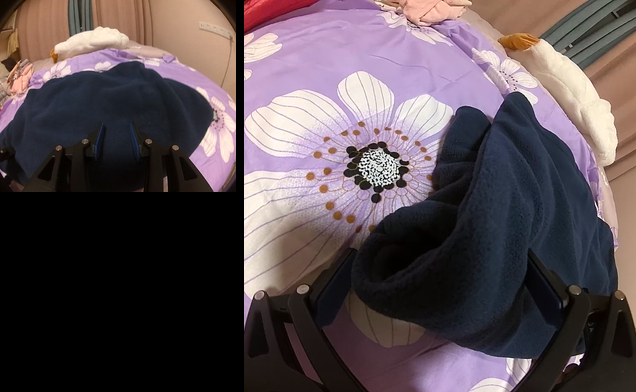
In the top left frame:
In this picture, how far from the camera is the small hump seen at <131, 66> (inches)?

Maybe 8.9 in.

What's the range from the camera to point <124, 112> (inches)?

Close to 5.2 in.

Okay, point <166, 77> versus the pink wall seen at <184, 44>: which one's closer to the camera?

That would be point <166, 77>.

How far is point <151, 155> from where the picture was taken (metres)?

Maybe 0.059 m.

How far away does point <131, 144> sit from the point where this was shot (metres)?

It's about 0.098 m away.

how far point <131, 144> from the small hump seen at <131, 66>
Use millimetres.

The distance is about 192 mm.

